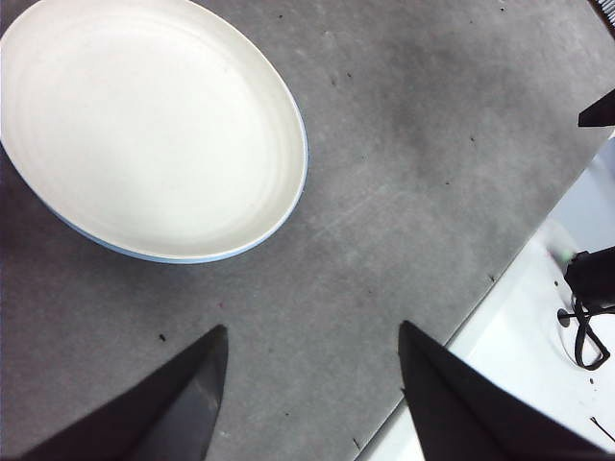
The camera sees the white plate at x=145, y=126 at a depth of 31.1 cm.
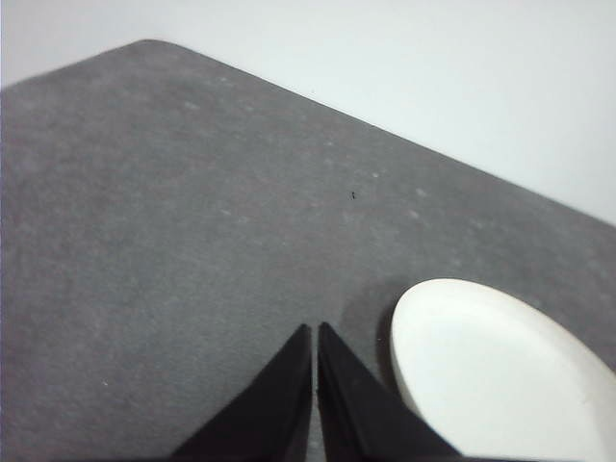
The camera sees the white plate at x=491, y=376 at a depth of 32.0 cm.
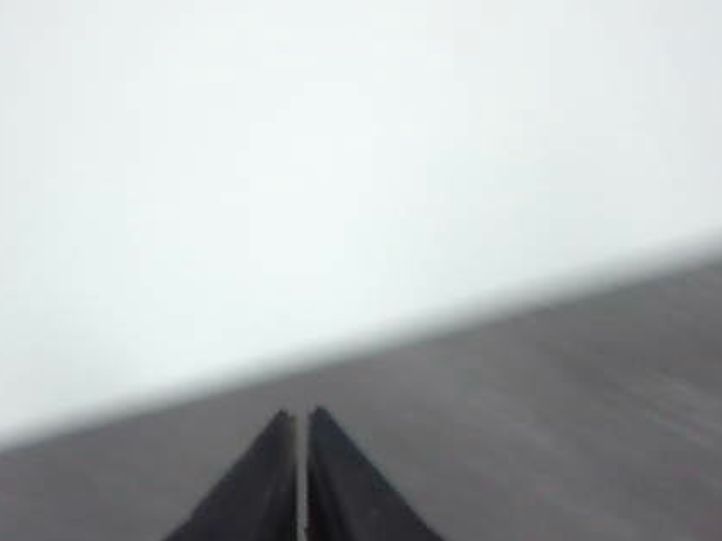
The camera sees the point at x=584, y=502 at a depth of 62.0 cm.
